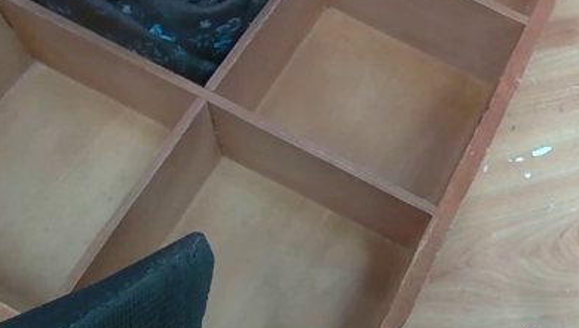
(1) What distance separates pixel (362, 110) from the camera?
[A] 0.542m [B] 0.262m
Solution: B
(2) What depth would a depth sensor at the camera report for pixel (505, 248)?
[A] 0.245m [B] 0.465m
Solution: A
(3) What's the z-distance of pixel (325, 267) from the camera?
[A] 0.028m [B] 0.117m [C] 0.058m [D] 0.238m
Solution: D
